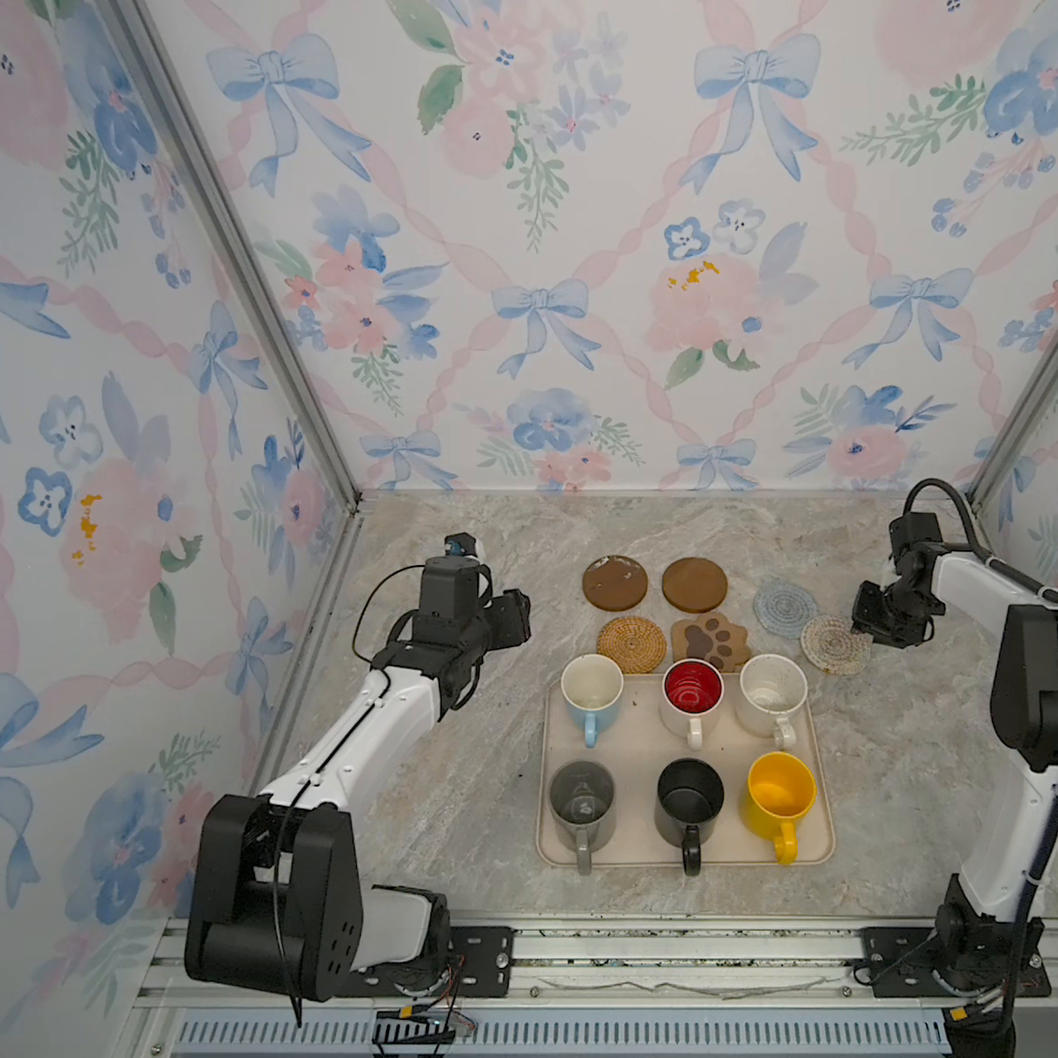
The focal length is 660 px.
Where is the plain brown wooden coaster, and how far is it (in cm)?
(692, 584), 110.5 cm
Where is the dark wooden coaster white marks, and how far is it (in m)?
(614, 583), 1.101 m
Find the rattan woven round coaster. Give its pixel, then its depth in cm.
(637, 644), 102.2 cm
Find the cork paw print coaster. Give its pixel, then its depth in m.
(714, 637), 1.033 m
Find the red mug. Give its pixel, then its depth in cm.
(693, 691), 94.6 cm
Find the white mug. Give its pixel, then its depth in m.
(774, 687), 0.935 m
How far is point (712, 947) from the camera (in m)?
0.77
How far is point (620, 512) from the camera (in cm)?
120.4
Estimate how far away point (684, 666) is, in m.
0.91
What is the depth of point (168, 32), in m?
0.73
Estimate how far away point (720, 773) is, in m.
0.80
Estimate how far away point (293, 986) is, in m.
0.42
